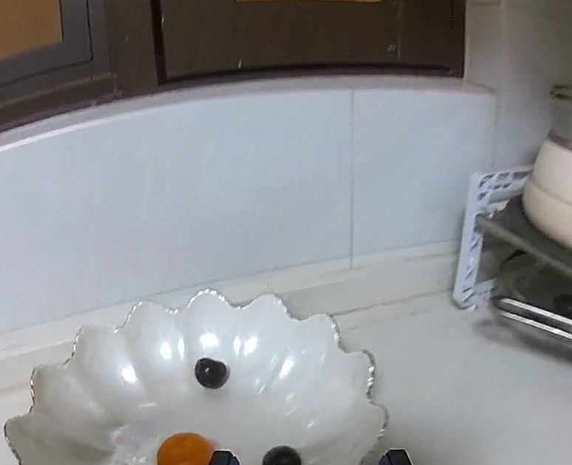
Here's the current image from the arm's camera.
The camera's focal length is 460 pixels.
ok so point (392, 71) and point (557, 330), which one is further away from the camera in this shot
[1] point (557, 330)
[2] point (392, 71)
[2] point (392, 71)
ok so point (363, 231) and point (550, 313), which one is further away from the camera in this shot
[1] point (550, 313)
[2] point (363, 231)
[2] point (363, 231)
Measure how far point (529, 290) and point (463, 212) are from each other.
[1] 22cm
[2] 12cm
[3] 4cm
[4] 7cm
[2] 12cm
